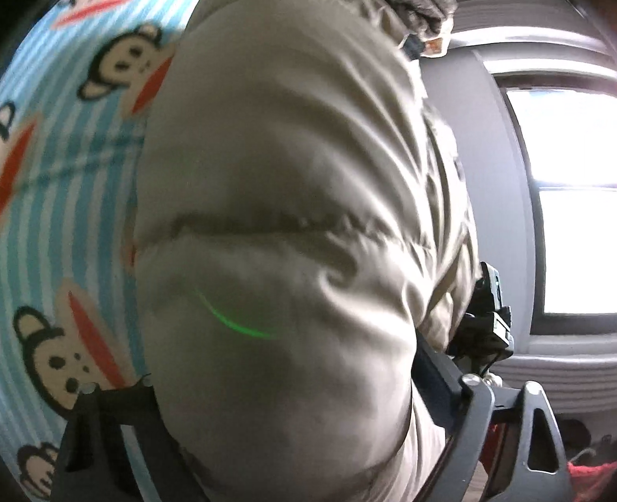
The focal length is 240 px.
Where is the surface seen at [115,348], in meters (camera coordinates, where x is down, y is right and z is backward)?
(0.048, -0.099, -0.088)

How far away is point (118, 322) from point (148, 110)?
117 mm

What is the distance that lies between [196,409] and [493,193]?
1.185m

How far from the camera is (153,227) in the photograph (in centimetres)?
6.3

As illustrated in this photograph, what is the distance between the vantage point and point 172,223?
0.061 m

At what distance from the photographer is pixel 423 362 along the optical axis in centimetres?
8.0

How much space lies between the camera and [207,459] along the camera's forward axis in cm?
4.5

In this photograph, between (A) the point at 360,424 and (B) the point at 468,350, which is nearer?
(A) the point at 360,424

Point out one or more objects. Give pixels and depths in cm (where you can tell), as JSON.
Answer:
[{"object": "blue-striped blanket", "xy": [72, 182]}, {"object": "puffy beige coat", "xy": [289, 190], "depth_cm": 5.7}, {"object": "bright window", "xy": [576, 198]}]

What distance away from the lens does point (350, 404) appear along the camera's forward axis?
0.185 ft

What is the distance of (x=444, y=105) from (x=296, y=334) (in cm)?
134.5

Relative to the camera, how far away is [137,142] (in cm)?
9.9

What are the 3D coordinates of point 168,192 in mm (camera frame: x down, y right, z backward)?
(-18, -41, -62)

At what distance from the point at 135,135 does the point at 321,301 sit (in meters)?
0.131

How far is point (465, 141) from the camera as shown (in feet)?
2.904

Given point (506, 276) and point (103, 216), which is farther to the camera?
point (506, 276)

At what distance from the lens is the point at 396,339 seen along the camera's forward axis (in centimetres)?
6.9
